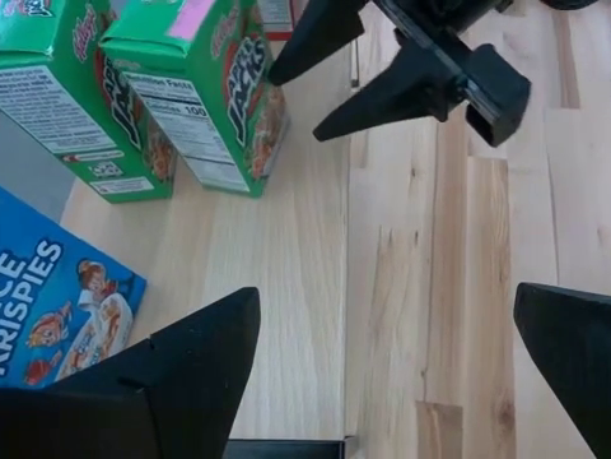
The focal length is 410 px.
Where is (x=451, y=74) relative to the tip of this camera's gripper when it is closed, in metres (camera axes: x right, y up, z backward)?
(0.052, 0.099, -0.095)

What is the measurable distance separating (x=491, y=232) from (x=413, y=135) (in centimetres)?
14.6

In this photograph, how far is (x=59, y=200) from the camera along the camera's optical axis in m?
1.567

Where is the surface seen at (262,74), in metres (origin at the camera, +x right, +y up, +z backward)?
(-0.025, 0.094, -0.255)

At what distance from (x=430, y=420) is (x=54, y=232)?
0.307 m

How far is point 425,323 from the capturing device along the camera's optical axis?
37.6 cm

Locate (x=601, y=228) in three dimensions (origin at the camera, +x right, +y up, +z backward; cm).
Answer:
(30.3, 0.1, -39.0)

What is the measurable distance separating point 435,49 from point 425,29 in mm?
17

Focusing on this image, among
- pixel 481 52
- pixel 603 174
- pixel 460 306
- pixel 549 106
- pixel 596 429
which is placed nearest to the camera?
pixel 596 429

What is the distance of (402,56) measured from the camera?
0.215 metres

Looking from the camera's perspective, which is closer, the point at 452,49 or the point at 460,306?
the point at 452,49

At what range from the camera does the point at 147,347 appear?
0.075 meters

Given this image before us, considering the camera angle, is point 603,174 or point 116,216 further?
point 603,174

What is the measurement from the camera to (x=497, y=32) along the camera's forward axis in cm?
53.0

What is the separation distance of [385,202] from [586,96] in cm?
28.7

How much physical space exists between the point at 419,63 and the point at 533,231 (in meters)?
0.273

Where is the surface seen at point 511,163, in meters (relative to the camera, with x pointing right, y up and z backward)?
(0.230, 0.073, -0.438)

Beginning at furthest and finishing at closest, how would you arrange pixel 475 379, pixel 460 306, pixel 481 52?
1. pixel 460 306
2. pixel 475 379
3. pixel 481 52

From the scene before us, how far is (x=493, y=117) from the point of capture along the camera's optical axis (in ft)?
0.666

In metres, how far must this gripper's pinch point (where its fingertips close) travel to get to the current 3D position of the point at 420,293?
0.299

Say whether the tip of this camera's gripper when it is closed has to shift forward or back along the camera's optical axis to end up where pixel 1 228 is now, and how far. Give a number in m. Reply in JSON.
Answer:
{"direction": "forward", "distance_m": 0.066}

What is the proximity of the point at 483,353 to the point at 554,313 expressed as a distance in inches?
12.10

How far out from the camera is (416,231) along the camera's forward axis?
16.49 inches

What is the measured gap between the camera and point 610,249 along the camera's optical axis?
0.379 metres

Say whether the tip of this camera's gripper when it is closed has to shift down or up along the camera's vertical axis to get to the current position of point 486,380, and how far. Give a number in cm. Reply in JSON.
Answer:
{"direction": "down", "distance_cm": 11.3}

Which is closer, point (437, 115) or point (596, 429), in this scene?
point (596, 429)

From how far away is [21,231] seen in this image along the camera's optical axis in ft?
0.597
